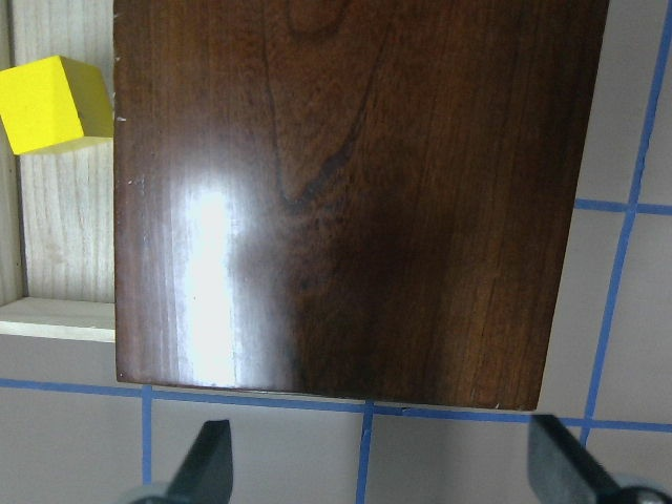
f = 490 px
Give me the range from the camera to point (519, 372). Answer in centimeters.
roughly 29.4 centimetres
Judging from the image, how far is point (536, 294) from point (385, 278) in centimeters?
roughly 8.8 centimetres
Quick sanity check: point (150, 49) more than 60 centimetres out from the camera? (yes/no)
no
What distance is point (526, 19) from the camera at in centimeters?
roughly 25.5 centimetres
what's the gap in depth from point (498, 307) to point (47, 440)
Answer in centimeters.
roughly 25.1 centimetres
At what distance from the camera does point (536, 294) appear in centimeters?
roughly 28.4 centimetres
